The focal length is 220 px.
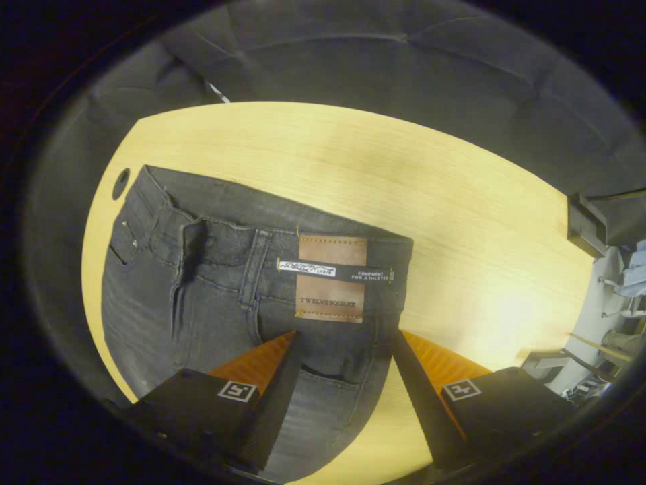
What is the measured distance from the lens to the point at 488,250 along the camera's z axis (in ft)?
0.441

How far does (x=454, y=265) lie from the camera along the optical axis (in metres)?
0.139

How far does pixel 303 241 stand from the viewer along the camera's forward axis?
15.2 cm

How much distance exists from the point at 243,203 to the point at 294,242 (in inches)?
2.45

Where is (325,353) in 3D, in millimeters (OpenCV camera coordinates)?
(-1, 93, 141)

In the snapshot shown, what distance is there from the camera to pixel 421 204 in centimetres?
15.0

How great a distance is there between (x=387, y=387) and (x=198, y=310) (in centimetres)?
18.0

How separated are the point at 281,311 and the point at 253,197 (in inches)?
4.16

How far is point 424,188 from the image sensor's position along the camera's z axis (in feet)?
0.496

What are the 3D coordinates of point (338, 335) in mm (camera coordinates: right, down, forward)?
(10, 76, 142)

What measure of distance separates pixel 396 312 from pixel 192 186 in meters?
0.225

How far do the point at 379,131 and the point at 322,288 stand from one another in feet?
0.513

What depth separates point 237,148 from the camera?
7.28 inches

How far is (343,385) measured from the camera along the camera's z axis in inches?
5.30

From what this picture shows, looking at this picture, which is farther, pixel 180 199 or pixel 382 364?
pixel 180 199

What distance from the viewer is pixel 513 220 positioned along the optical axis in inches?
5.22

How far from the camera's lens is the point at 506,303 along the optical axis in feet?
0.404

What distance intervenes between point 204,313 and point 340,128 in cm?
22.1

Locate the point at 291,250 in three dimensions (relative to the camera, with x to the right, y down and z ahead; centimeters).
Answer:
(-2.3, 0.7, 15.2)
